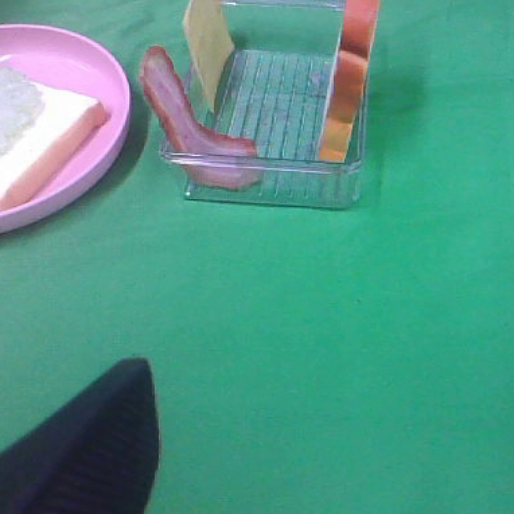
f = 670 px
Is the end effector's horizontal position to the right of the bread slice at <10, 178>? Yes.
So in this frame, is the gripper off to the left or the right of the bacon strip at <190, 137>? Right.
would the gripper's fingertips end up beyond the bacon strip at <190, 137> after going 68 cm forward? Yes.
